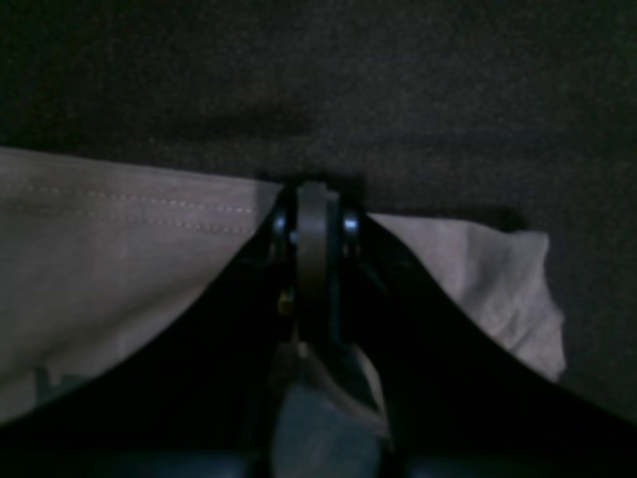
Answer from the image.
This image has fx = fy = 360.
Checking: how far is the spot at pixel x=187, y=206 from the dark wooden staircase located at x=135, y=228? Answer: not in frame
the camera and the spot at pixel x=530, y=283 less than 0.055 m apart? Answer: nope
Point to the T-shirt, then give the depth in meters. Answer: x=64, y=265, 0.120 m
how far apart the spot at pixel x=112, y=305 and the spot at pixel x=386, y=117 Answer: about 0.110 m
